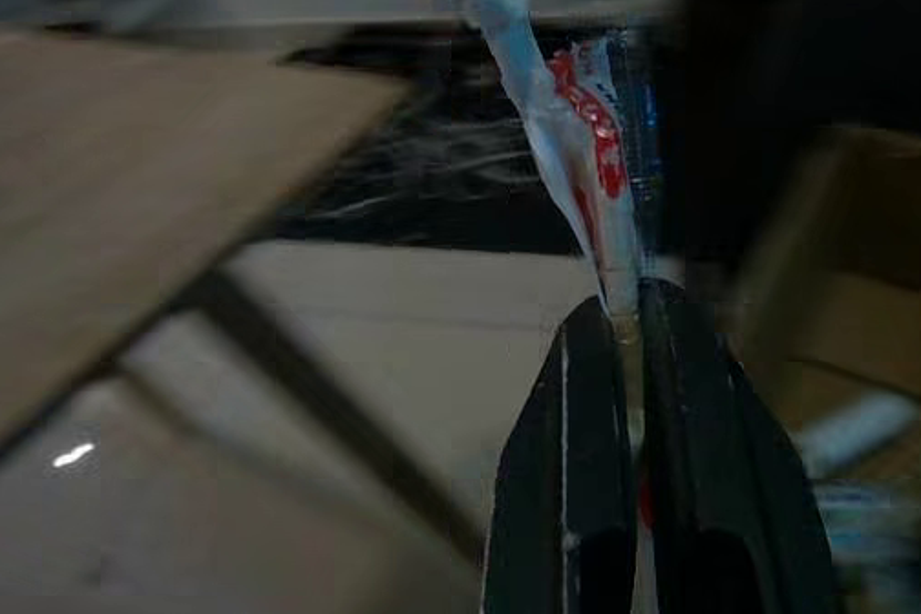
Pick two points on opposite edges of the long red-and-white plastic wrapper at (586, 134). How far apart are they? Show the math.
Physical size ≈ 1.4 cm
Opposite edges: (536, 158), (619, 119)
Apparent size = sqrt((619 - 536)^2 + (158 - 119)^2) = 92 px
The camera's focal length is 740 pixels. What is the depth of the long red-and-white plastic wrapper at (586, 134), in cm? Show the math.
Distance = focal length * physical size / apparent size = 740 * 1.4 / 92 = 11.3 cm
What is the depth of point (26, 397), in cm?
34.2
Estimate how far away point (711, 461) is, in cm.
7.2
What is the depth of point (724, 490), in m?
0.070
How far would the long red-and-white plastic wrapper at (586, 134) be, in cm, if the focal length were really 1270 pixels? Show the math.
Distance = focal length * physical size / apparent size = 1270 * 1.4 / 92 = 19.3 cm
